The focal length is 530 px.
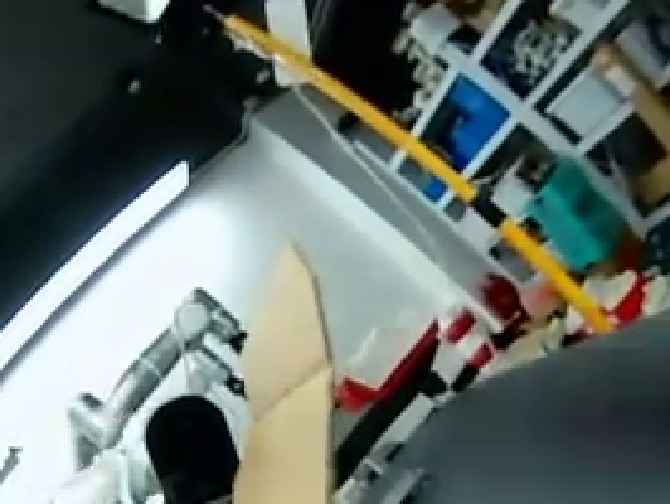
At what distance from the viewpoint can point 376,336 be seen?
1.536 metres

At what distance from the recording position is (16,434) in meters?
2.735

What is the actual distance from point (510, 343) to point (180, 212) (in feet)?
8.128

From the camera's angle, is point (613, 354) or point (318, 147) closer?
point (613, 354)

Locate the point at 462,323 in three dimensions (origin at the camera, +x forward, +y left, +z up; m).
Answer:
(3.604, -0.892, -0.482)

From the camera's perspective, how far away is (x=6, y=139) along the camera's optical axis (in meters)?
2.719

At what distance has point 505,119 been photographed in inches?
107.63

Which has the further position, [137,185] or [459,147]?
[137,185]

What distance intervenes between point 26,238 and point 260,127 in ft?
5.940

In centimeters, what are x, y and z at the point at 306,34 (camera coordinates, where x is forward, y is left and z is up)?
(113.1, 6.1, 50.3)

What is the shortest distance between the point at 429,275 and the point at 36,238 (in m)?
2.743

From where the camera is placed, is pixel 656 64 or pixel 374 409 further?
pixel 656 64

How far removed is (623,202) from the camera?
2529 mm

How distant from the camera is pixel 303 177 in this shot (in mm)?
3862

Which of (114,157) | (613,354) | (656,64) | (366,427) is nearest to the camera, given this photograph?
(613,354)

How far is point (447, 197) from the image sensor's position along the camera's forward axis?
11.405 feet

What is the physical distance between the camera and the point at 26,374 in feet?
9.597

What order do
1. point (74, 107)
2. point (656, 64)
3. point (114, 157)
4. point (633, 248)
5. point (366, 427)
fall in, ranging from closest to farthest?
point (366, 427), point (656, 64), point (633, 248), point (74, 107), point (114, 157)

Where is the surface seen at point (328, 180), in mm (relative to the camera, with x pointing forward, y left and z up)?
(3695, 42, 508)

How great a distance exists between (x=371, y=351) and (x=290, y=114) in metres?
2.716

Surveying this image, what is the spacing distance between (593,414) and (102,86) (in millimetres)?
3491

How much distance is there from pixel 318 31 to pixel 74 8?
1.612m

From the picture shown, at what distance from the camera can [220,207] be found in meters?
3.700
